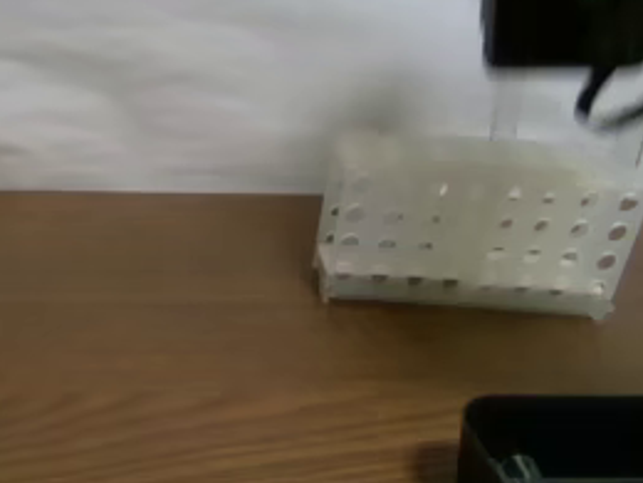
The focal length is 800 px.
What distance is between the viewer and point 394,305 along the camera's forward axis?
528 mm

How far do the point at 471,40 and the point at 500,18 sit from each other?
0.849 feet

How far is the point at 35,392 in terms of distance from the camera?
38.5cm

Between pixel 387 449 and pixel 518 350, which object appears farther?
pixel 518 350

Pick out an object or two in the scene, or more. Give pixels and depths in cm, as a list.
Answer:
- rack (485, 224): 51.1 cm

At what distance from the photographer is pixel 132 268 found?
0.519m

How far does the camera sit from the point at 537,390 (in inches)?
18.42

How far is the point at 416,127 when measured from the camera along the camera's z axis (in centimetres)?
66.8

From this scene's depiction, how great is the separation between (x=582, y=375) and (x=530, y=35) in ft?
0.650

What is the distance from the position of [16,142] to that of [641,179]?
0.420m

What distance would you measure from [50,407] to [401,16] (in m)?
0.395

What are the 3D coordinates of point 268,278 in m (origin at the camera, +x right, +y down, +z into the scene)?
(-0.036, 0.025, 0.533)

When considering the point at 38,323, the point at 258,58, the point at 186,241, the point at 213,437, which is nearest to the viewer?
the point at 213,437

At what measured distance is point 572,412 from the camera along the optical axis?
379 millimetres

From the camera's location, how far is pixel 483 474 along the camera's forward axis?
0.339 m

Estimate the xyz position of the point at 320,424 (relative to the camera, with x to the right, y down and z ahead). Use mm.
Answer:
(-2, 91, 405)

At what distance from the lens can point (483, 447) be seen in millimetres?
343

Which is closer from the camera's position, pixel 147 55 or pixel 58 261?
pixel 58 261
